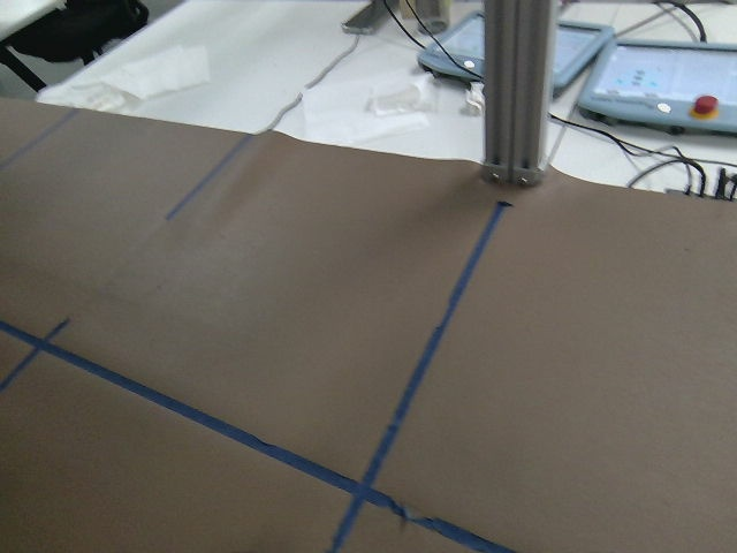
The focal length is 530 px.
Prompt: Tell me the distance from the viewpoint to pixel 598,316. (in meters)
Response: About 0.475 meters.

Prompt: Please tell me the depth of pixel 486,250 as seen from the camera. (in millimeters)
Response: About 551 millimeters.

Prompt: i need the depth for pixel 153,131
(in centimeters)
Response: About 85.0 centimeters.

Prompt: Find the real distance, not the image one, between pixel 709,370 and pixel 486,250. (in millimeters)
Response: About 222 millimeters.

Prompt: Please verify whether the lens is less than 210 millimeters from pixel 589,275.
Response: Nope.

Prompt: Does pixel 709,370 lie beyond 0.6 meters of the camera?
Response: Nope.

